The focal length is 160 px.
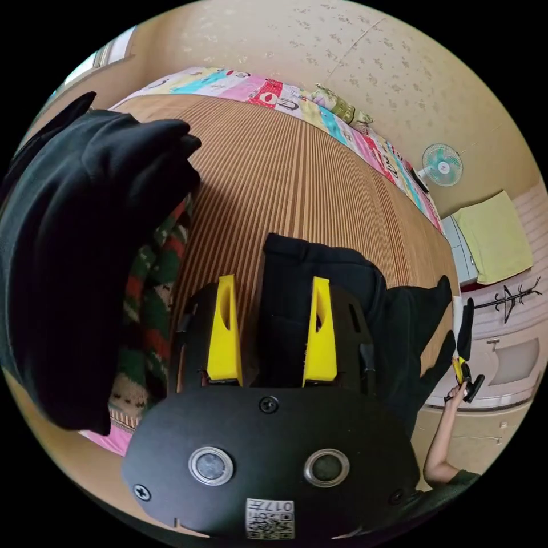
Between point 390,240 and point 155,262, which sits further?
point 390,240

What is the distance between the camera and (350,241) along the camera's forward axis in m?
0.310

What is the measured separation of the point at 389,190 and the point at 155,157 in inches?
30.12

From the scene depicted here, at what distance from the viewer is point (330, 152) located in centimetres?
39.3

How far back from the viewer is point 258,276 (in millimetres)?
217

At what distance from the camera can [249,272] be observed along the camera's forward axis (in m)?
0.213

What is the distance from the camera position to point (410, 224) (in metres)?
0.500

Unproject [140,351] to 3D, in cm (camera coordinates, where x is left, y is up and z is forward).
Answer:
(10.4, -5.6, 9.1)

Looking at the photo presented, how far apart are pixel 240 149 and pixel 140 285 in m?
0.317

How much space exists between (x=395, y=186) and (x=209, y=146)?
0.805 m

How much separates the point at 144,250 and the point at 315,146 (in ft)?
1.661

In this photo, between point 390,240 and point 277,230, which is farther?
point 390,240

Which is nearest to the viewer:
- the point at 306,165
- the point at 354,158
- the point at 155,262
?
the point at 155,262

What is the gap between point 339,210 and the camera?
323 millimetres

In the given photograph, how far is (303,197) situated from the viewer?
287 mm

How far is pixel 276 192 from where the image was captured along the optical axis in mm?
266

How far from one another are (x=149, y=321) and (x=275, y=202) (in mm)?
249

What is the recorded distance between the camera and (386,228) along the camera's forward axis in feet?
1.335

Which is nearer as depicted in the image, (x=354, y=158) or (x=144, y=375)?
(x=144, y=375)

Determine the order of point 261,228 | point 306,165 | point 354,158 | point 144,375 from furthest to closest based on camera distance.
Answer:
point 354,158 > point 306,165 > point 261,228 > point 144,375

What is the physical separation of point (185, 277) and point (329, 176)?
397 mm

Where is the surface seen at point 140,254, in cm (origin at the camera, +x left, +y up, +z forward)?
(11.7, 2.1, 11.0)

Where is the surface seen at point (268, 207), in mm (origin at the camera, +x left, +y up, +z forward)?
(12, 118, 251)
